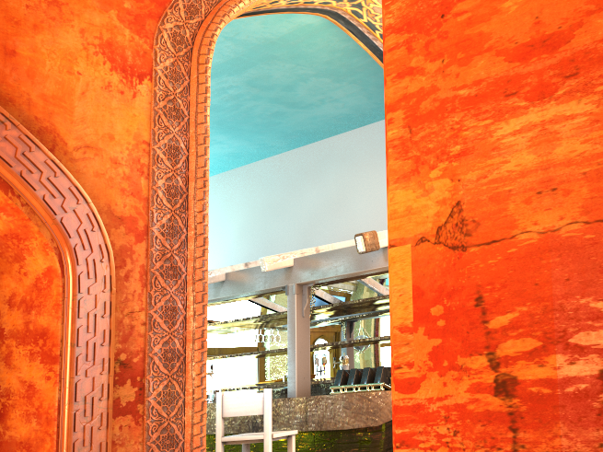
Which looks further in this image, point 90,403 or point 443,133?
point 90,403

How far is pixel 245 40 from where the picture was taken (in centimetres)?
759

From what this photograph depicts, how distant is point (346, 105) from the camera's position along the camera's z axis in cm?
914

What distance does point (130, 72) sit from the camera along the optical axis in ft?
14.2

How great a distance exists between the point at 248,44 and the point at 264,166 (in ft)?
12.0

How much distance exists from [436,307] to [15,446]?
2628mm

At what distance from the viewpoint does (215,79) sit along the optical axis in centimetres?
854

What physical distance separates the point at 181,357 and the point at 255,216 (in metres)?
7.07

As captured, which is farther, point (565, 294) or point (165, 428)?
point (165, 428)

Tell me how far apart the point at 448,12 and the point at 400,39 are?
190 millimetres

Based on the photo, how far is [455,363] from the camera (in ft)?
6.69

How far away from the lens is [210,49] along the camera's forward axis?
180 inches

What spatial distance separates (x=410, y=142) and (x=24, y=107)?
2.27m

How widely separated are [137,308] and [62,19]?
139 centimetres

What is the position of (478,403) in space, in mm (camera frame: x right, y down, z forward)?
(446, 456, 1963)

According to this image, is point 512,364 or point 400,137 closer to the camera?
point 512,364

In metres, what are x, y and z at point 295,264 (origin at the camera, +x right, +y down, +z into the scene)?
(-0.04, 0.38, 8.08)

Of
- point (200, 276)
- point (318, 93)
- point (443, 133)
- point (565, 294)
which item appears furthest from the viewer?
point (318, 93)

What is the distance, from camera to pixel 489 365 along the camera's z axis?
6.40 ft

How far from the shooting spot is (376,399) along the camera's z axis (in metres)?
6.89

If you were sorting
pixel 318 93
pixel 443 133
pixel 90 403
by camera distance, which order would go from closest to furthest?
1. pixel 443 133
2. pixel 90 403
3. pixel 318 93

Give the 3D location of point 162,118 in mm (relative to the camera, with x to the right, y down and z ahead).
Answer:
(-672, -541, 4385)

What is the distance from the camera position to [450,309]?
6.81ft
